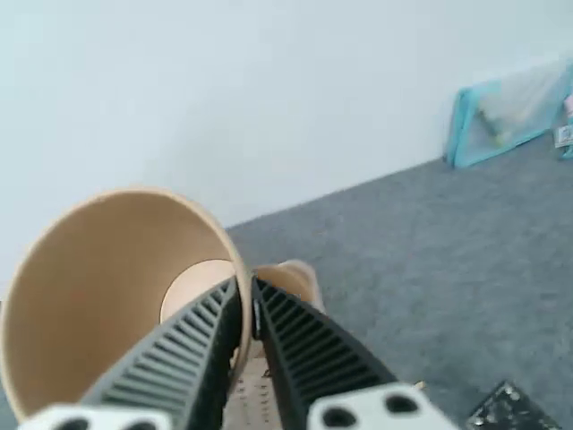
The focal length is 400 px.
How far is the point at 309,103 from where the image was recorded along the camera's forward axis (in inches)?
19.64

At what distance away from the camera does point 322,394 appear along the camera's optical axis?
81 millimetres

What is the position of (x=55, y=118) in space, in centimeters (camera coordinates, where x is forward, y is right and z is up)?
(40.4, -22.9, 9.8)

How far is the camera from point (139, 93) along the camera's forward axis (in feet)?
1.368

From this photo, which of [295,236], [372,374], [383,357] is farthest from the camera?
[295,236]

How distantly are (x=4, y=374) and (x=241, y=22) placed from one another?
372 mm

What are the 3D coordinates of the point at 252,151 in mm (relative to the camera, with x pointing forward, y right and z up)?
(517, -42, 84)

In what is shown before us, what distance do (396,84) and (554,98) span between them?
293 millimetres

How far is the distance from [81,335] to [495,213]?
0.523 meters

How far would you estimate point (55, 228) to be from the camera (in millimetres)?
154

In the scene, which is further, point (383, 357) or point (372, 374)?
point (383, 357)

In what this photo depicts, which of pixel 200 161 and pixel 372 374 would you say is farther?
pixel 200 161

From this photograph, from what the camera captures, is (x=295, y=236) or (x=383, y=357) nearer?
(x=383, y=357)

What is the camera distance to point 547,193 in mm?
565

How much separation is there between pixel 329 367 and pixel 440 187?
0.533 m

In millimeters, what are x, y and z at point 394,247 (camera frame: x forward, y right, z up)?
(498, 134, -38)

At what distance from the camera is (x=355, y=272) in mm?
474

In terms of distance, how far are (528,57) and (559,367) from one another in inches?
16.66

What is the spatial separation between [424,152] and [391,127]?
0.315 feet

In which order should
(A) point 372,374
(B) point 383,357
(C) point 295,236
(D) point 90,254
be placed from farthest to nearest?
(C) point 295,236
(B) point 383,357
(D) point 90,254
(A) point 372,374

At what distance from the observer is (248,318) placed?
119mm

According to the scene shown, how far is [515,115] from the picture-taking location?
24.50 inches

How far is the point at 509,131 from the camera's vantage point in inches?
25.22
